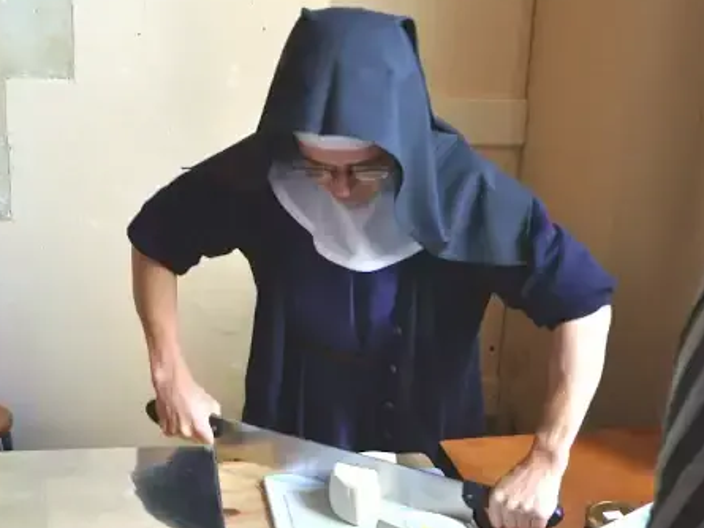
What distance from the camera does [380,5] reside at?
2.46 metres

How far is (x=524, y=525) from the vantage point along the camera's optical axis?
3.46 feet

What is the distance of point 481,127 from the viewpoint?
255 cm

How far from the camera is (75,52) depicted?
214 cm

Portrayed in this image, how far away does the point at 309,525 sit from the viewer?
1.03 m

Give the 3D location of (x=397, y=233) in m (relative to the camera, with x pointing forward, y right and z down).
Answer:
(1.28, 0.06, -0.04)

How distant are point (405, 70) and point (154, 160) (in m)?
1.19

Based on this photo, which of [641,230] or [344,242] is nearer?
[344,242]

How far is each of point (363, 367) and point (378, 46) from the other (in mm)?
416

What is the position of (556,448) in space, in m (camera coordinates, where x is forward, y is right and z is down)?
(1.12, 0.22, 0.20)

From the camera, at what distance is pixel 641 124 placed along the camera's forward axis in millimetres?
1969

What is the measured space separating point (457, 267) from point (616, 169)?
2.86ft

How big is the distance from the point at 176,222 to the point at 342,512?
50 cm

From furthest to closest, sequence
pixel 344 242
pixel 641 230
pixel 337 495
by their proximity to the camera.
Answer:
pixel 641 230
pixel 344 242
pixel 337 495

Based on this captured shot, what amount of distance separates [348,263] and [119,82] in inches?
42.7

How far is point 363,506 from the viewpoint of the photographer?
102cm

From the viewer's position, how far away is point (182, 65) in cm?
221

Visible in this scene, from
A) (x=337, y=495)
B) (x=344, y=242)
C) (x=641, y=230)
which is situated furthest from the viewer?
(x=641, y=230)

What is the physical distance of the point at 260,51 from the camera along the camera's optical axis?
88.2 inches

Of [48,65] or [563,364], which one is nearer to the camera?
[563,364]

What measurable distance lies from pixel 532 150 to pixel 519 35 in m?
0.29

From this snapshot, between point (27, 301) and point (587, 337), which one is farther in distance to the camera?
point (27, 301)

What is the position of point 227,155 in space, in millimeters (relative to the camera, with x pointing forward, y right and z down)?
(1304, -159, -137)
